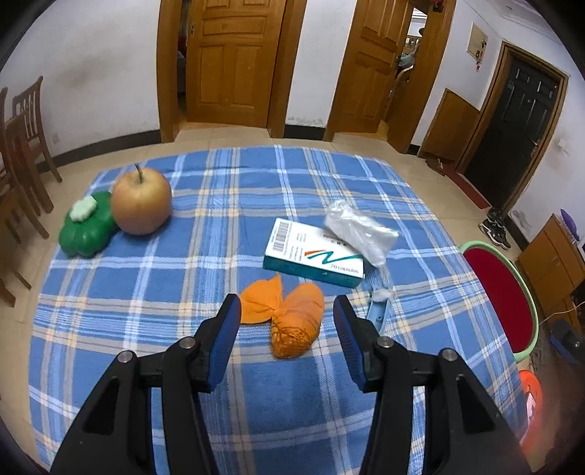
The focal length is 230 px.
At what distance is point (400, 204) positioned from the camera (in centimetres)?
31.3

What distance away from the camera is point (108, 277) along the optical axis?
16.2 cm

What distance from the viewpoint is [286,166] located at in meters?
0.317

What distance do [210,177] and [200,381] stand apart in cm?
26.9

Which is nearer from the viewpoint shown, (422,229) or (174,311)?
(174,311)

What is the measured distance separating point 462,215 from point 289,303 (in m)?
1.929

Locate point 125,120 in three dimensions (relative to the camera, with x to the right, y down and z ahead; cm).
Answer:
(-125.8, -92.7, 118.9)

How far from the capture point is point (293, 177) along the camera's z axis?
0.303 m

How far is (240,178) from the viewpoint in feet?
0.944

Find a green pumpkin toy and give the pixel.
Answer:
(87, 228)

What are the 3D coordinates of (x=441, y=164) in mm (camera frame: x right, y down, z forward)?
(1624, -828, 1912)

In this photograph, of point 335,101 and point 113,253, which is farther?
point 335,101

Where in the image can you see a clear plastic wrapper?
(360,230)

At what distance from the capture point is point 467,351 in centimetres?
16.3

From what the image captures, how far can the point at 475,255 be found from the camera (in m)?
0.330

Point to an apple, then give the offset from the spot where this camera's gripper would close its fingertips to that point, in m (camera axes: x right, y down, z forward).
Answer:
(140,203), offset (-0.135, -0.070, 0.039)

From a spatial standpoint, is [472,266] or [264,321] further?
[472,266]

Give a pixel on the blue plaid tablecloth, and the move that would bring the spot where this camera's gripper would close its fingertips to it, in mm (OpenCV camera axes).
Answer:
[182,274], offset (-95, -6, 52)

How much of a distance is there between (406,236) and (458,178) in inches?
103.52

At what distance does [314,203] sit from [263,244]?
9.2 centimetres

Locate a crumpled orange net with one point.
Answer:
(288, 322)

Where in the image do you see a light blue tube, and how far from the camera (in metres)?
[378,311], 0.183 metres

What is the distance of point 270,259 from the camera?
0.629 feet
